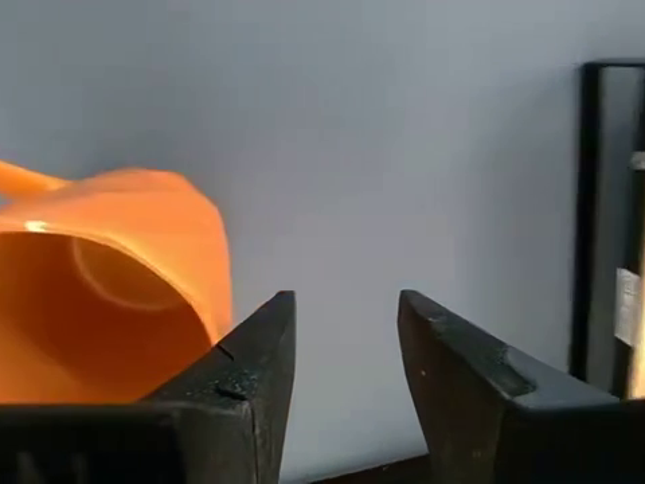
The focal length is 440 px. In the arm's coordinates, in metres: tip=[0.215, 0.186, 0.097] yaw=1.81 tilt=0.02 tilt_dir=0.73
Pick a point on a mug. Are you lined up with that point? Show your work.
Mug: pixel (63, 296)
Going straight down, the gripper lands at: (339, 199)
Offset right in the picture ~ -0.113 m
Offset up in the picture ~ -0.027 m
Picture right, in the arm's axes = (cos(yaw), sin(yaw)) = (cos(1.81), sin(1.81)) = (-0.237, 0.972)
Picture up, in the arm's axes = (-sin(yaw), cos(yaw)) = (-0.972, -0.237)
Move = offset right * picture right + offset up * picture up = -0.113 * (-0.237, 0.972) + (-0.027) * (-0.972, -0.237) = (0.053, -0.103) m
Target = tip + move = (0.215, 0.186) + (0.053, -0.103) = (0.268, 0.083) m
Length of the move = sqrt(0.053**2 + (-0.103)**2) = 0.116 m
Lined up (within 0.02 m)? 0.116 >= 0.02, so no
